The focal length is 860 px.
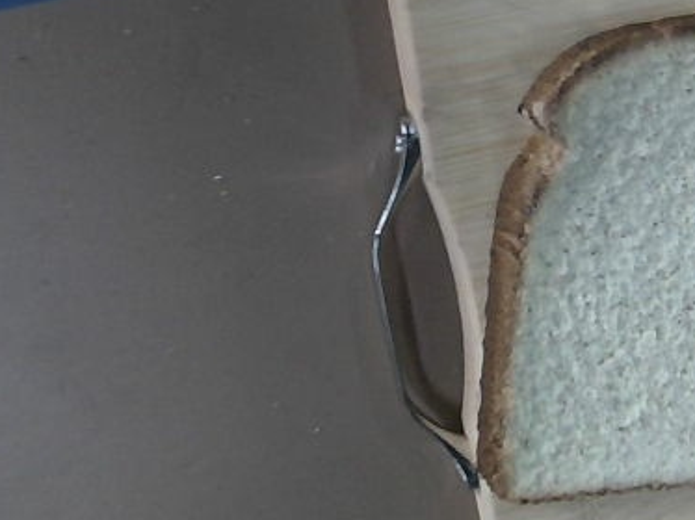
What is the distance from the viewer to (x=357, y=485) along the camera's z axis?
0.870 feet

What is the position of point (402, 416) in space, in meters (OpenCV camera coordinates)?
(0.017, 0.047, 0.259)

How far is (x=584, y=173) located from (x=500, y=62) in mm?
35

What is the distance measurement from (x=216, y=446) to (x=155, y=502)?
0.082 feet

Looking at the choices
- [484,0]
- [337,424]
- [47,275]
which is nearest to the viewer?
[484,0]

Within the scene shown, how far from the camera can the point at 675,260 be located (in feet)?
0.752

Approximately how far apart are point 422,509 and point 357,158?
0.114 meters

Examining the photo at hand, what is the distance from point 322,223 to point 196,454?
7.8 centimetres

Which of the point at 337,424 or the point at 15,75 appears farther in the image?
the point at 337,424

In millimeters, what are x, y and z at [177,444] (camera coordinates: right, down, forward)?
(-48, 53, 254)

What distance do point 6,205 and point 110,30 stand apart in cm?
5.2

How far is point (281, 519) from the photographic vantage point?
0.266 meters

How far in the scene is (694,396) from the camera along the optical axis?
0.244 metres

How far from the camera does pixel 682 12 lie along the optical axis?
0.711ft

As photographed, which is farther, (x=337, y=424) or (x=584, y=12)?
(x=337, y=424)

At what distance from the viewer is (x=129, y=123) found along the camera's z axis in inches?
8.78

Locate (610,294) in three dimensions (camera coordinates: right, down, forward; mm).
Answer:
(73, 10, 234)

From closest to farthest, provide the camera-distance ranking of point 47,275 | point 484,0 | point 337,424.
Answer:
point 484,0
point 47,275
point 337,424

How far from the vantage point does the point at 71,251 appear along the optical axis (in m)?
0.232

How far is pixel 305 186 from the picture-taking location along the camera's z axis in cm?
23.4

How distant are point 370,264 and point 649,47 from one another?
0.094m

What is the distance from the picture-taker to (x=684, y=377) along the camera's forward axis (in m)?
0.242
